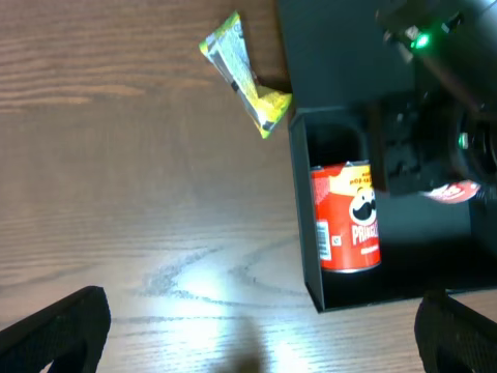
### A person stands in front of the camera, facing it. Which of their hands, left or right, is nearer to the box near (451, 245)?
left

### Measured horizontally, which side edge of the photo is a shorter distance from the box near (451, 245): right or left?
right

